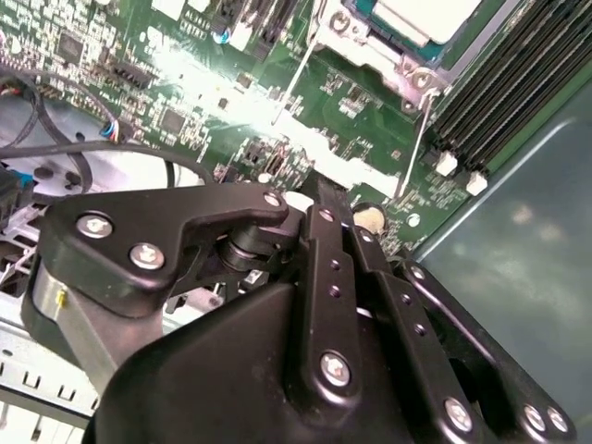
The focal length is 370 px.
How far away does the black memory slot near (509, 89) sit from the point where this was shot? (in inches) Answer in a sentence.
It's roughly 6.9 inches from the lens.

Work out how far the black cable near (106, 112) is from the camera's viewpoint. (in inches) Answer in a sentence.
That's 7.2 inches.

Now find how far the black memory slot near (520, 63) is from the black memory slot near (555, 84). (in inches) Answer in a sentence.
It's about 0.8 inches.

